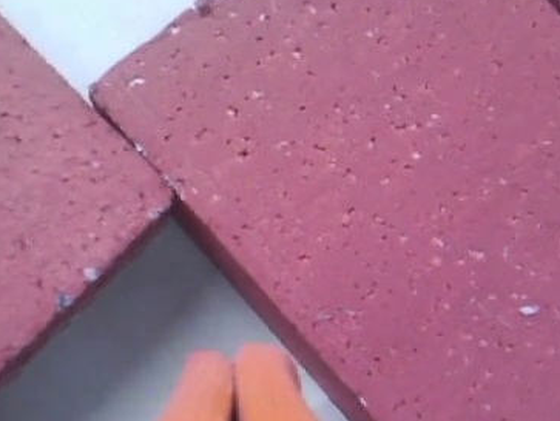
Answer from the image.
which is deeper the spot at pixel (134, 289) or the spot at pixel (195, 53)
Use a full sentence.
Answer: Depth comparison of the spot at pixel (134, 289) and the spot at pixel (195, 53): the farther is the spot at pixel (134, 289).
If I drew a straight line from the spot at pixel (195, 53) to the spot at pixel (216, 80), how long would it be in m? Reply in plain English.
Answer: Straight-line distance, the spot at pixel (195, 53) to the spot at pixel (216, 80): 0.010 m.
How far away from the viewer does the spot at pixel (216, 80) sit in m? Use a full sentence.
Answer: The camera sees the spot at pixel (216, 80) at a depth of 0.205 m.
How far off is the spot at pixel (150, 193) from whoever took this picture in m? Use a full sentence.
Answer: The range from the camera to the spot at pixel (150, 193) is 0.197 m.
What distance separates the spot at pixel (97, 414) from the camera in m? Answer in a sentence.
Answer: The camera's distance to the spot at pixel (97, 414) comes out to 0.233 m.
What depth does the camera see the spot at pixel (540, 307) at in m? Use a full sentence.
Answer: The camera sees the spot at pixel (540, 307) at a depth of 0.213 m.
